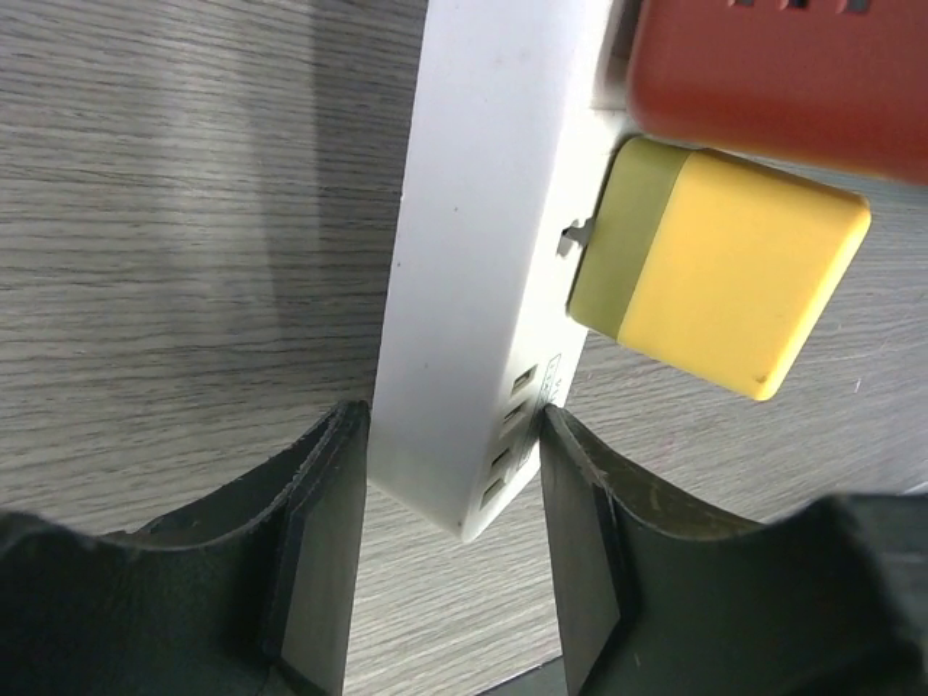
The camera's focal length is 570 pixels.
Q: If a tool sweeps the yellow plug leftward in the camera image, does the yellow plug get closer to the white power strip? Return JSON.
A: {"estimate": "yes"}
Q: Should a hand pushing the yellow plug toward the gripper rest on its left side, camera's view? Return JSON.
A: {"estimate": "no"}
